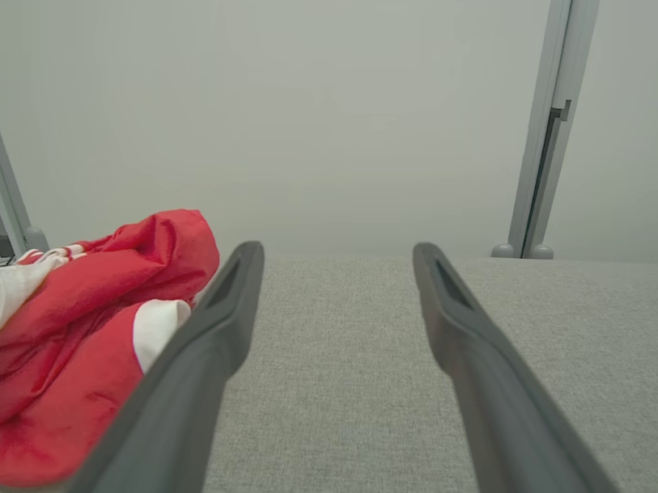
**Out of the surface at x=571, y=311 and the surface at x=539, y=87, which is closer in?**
The surface at x=571, y=311.

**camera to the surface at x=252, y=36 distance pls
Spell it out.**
Sixty-two centimetres.

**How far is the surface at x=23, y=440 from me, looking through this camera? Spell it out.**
Twenty-three centimetres.

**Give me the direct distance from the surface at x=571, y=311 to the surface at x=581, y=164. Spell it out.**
Forty-one centimetres.

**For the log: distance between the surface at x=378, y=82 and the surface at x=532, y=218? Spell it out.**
Thirty-seven centimetres.

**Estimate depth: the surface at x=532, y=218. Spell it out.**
Seventy centimetres.

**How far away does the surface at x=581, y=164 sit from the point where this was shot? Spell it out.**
Sixty-three centimetres.

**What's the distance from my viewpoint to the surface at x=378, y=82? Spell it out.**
Sixty-two centimetres.

